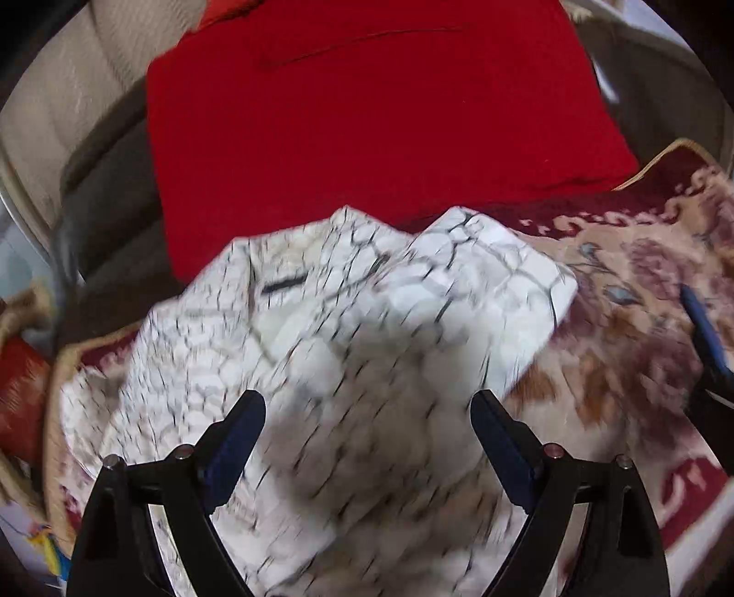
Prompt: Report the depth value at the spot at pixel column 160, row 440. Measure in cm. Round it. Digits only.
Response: 19

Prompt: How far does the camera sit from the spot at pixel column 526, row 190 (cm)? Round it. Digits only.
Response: 29

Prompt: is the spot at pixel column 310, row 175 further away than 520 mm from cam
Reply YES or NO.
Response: NO.

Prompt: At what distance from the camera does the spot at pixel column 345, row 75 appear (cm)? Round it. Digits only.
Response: 29

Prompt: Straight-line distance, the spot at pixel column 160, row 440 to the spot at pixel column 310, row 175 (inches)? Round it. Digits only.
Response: 14

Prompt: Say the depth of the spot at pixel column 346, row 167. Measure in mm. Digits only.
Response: 332

